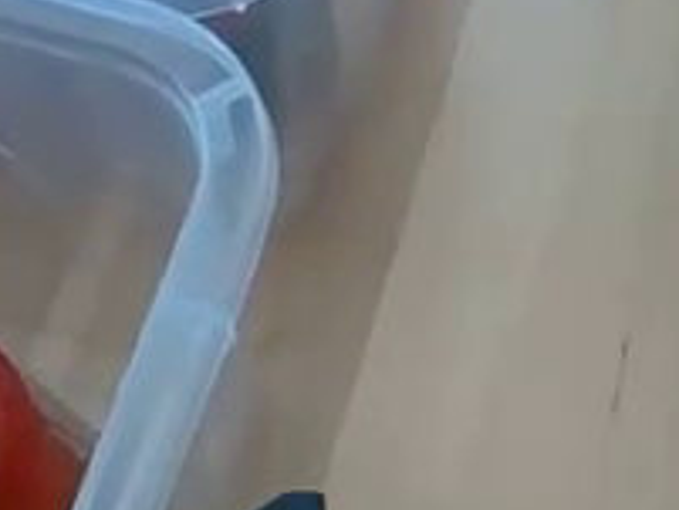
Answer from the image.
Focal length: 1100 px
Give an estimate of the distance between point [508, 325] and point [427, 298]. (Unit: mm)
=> 25 millimeters
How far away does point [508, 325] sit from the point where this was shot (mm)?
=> 321 millimeters
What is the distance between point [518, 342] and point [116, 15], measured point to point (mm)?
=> 169 millimeters
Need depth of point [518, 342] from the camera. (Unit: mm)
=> 319 millimeters
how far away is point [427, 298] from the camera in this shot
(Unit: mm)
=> 326 millimeters
